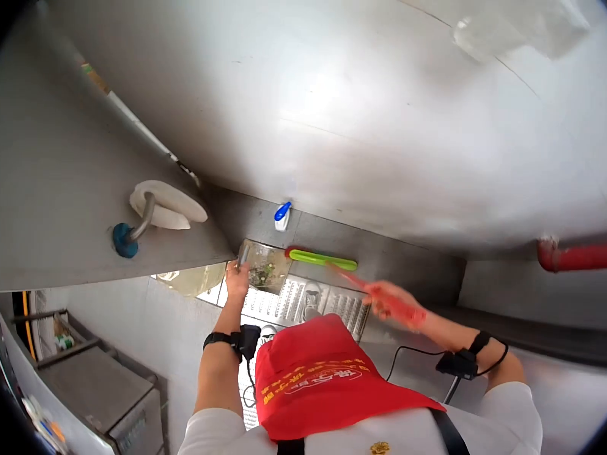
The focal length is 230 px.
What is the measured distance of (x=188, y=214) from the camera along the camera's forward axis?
1.793ft

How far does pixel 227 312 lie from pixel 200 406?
21.5cm

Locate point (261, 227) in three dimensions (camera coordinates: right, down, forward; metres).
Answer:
(-0.233, -0.002, 1.271)

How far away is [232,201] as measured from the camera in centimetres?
131.9

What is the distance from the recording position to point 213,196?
4.427ft

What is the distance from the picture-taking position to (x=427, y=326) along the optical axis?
373 millimetres

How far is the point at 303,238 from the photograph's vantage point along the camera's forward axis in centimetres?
129.5

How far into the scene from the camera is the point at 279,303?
4.158ft

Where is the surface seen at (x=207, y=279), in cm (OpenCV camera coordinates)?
(-42.6, 23.4, 95.2)

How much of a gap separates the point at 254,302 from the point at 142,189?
100.1cm

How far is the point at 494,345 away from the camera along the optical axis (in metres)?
0.260

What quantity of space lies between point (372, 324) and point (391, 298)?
996 mm

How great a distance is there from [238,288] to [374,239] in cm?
111.4

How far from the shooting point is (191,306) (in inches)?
47.79

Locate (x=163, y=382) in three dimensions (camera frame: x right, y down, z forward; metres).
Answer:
(-1.041, 1.153, 1.203)

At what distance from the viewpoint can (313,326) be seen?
803 mm

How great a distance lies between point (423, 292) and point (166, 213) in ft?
5.036
